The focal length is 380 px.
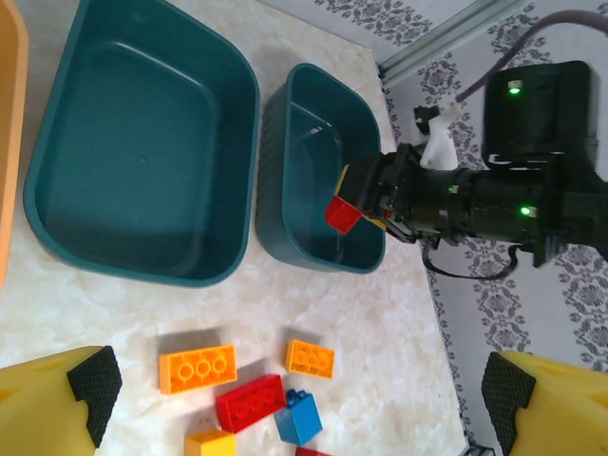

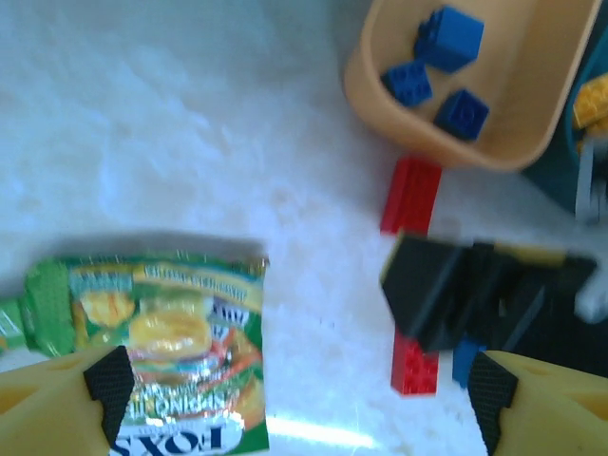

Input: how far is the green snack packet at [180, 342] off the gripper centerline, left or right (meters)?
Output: Left: 0.078 metres.
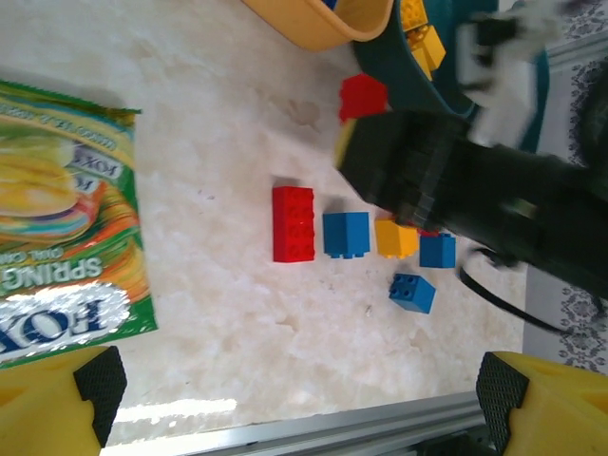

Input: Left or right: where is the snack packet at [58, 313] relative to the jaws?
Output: Left.
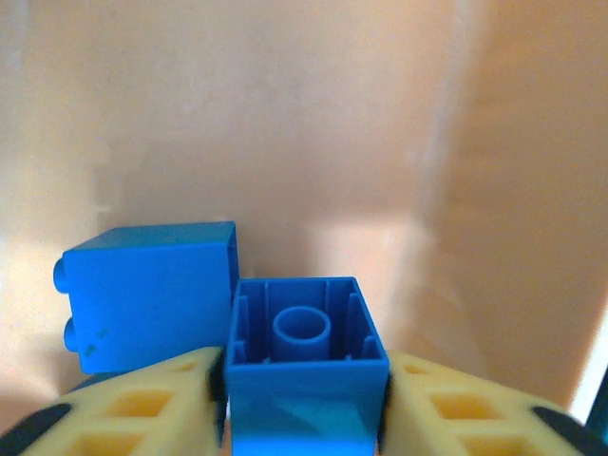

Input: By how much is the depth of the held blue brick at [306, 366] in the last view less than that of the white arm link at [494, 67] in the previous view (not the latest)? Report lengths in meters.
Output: 0.127 metres.
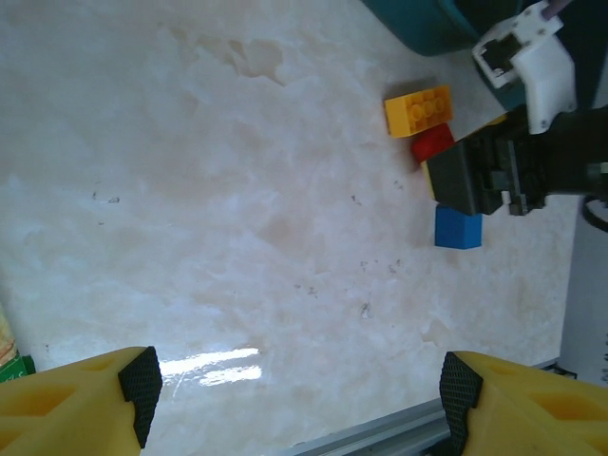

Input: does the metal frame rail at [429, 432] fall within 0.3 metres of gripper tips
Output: No.
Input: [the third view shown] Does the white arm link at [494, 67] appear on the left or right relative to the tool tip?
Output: Right.
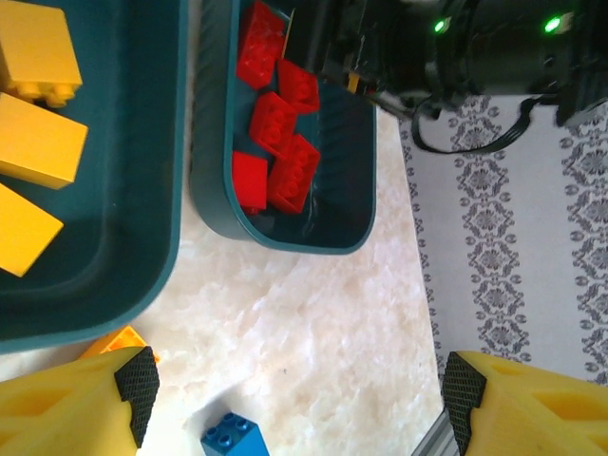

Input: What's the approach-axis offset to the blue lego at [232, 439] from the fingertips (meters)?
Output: 0.101 metres.
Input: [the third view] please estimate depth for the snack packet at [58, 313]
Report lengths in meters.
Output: 0.199 metres.
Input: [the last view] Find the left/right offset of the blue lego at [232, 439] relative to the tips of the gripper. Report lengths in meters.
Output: Left: 0.047 metres.
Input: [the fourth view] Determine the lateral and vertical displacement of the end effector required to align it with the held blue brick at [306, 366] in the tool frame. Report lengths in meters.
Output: Right: 0.001 metres, up: 0.016 metres.
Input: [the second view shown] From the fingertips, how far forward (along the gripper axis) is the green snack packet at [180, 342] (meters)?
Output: 0.118 metres.
